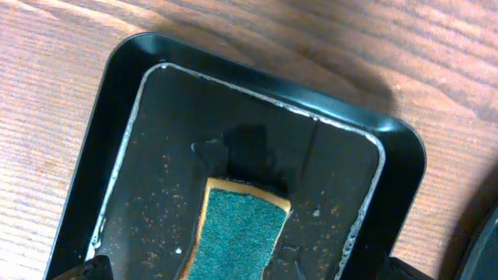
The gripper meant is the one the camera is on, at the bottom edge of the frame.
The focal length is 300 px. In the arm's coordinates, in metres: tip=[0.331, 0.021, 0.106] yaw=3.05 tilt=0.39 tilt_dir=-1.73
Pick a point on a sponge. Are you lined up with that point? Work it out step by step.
Sponge: pixel (229, 254)
Spot straight below the gripper: (239, 212)
Gap right in the picture ≈ -0.005 m
Gap up in the picture ≈ -0.028 m
Picture right, in the arm's axes = (cos(yaw), sin(yaw)) = (cos(3.05), sin(3.05)) = (-0.996, 0.091)
Picture up, in the arm's axes = (-sin(yaw), cos(yaw)) = (-0.091, -0.996)
Move = gap right × picture right + gap up × picture up = -0.005 × (-0.996, 0.091) + (-0.028) × (-0.091, -0.996) = (0.008, 0.027) m
Target = tip + move = (0.331, 0.021) + (0.008, 0.027) = (0.339, 0.048) m
Distance to move = √(0.008² + 0.027²) = 0.028 m
Lined up (within 0.02 m)? 0.028 ≥ 0.02, so no
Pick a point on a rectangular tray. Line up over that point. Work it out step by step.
Rectangular tray: pixel (133, 139)
Spot straight below the gripper: (239, 212)
Gap right in the picture ≈ -0.072 m
Gap up in the picture ≈ 0.045 m
Picture right, in the arm's axes = (cos(yaw), sin(yaw)) = (cos(3.05), sin(3.05)) = (-0.996, 0.091)
Picture up, in the arm's axes = (-sin(yaw), cos(yaw)) = (-0.091, -0.996)
Move = gap right × picture right + gap up × picture up = -0.072 × (-0.996, 0.091) + 0.045 × (-0.091, -0.996) = (0.068, -0.051) m
Target = tip + move = (0.331, 0.021) + (0.068, -0.051) = (0.399, -0.030) m
Distance to move = √(0.068² + (-0.051)²) = 0.085 m
Lined up before moving (within 0.02 m)? 0.085 ≥ 0.02, so no
